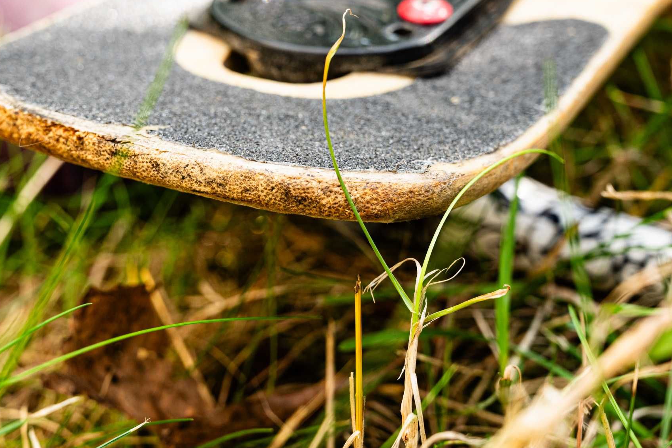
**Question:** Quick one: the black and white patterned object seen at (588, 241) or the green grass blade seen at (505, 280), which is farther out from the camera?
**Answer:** black and white patterned object

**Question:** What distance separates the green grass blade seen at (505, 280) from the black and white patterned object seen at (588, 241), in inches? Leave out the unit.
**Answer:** 2.0

